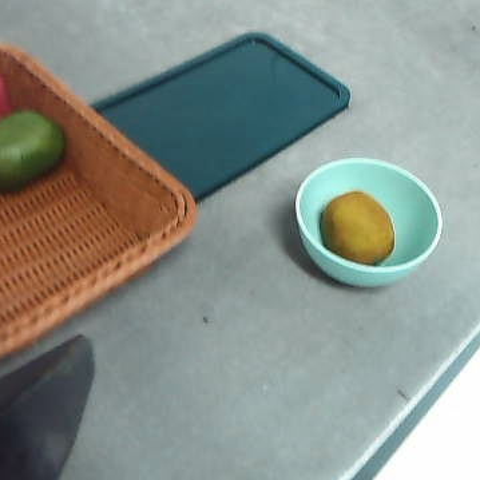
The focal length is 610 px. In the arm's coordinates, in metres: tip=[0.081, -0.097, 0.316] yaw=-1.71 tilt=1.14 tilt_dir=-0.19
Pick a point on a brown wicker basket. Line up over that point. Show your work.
Brown wicker basket: at (31, 244)
Going straight down, the gripper lands: below the image
Error right in the image: about -0.203 m
Error up in the image: about 0.251 m
Image right, in the arm's axes = (cos(yaw), sin(yaw)) = (cos(-1.71), sin(-1.71)) = (-0.139, -0.990)
Image up, in the arm's axes = (-sin(yaw), cos(yaw)) = (0.990, -0.139)
Move = error right * image right + error up * image up = -0.203 * (-0.139, -0.990) + 0.251 * (0.990, -0.139) = (0.277, 0.166) m
Target = tip + move = (0.081, -0.097) + (0.277, 0.166) = (0.358, 0.069) m
Length of the move = sqrt(0.277^2 + 0.166^2) = 0.323 m
Lined up already (within 0.02 m)? 0.323 >= 0.02, so no
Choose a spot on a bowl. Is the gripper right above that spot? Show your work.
Bowl: at (397, 231)
Going straight down, the gripper lands: below the image
Error right in the image: about 0.099 m
Error up in the image: about 0.298 m
Image right, in the arm's axes = (cos(yaw), sin(yaw)) = (cos(-1.71), sin(-1.71)) = (-0.139, -0.990)
Image up, in the arm's axes = (-sin(yaw), cos(yaw)) = (0.990, -0.139)
Move = error right * image right + error up * image up = 0.099 * (-0.139, -0.990) + 0.298 * (0.990, -0.139) = (0.281, -0.139) m
Target = tip + move = (0.081, -0.097) + (0.281, -0.139) = (0.362, -0.236) m
Length of the move = sqrt(0.281^2 + (-0.139)^2) = 0.313 m
Lined up (within 0.02 m)? 0.313 >= 0.02, so no
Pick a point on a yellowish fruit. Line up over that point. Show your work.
Yellowish fruit: at (357, 226)
Going straight down, the gripper lands: below the image
Error right in the image: about 0.056 m
Error up in the image: about 0.270 m
Image right, in the arm's axes = (cos(yaw), sin(yaw)) = (cos(-1.71), sin(-1.71)) = (-0.139, -0.990)
Image up, in the arm's axes = (-sin(yaw), cos(yaw)) = (0.990, -0.139)
Move = error right * image right + error up * image up = 0.056 * (-0.139, -0.990) + 0.270 * (0.990, -0.139) = (0.260, -0.093) m
Target = tip + move = (0.081, -0.097) + (0.260, -0.093) = (0.341, -0.190) m
Length of the move = sqrt(0.260^2 + (-0.093)^2) = 0.276 m
Lined up already (within 0.02 m)? 0.276 >= 0.02, so no
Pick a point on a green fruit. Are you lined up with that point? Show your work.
Green fruit: at (14, 149)
Going straight down, the gripper lands: below the image
Error right in the image: about -0.223 m
Error up in the image: about 0.307 m
Image right, in the arm's axes = (cos(yaw), sin(yaw)) = (cos(-1.71), sin(-1.71)) = (-0.139, -0.990)
Image up, in the arm's axes = (-sin(yaw), cos(yaw)) = (0.990, -0.139)
Move = error right * image right + error up * image up = -0.223 * (-0.139, -0.990) + 0.307 * (0.990, -0.139) = (0.335, 0.178) m
Target = tip + move = (0.081, -0.097) + (0.335, 0.178) = (0.416, 0.081) m
Length of the move = sqrt(0.335^2 + 0.178^2) = 0.379 m
Lined up (within 0.02 m)? 0.379 >= 0.02, so no
